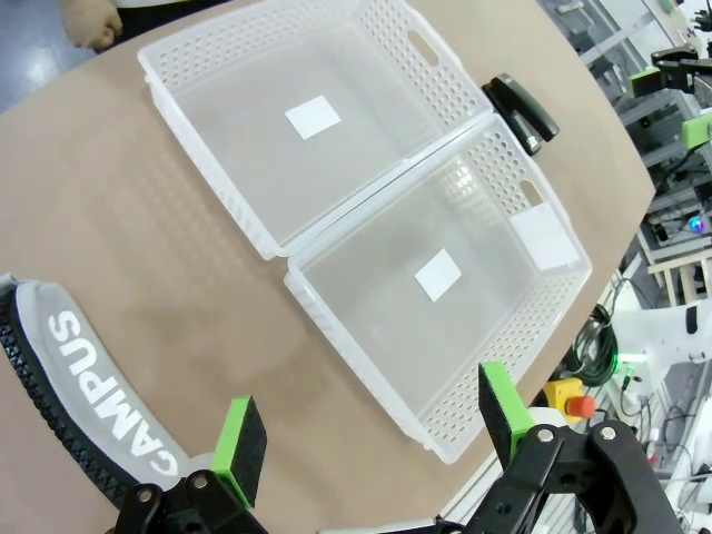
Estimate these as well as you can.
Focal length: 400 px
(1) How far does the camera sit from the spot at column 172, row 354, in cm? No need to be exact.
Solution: 30 centimeters.
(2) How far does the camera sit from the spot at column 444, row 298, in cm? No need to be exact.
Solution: 41 centimeters.
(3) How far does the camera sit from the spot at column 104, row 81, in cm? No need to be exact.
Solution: 31 centimeters.
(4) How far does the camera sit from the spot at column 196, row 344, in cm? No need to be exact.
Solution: 31 centimeters.
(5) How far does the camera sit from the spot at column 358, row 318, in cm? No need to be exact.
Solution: 37 centimeters.
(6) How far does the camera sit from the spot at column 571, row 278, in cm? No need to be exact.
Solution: 42 centimeters.
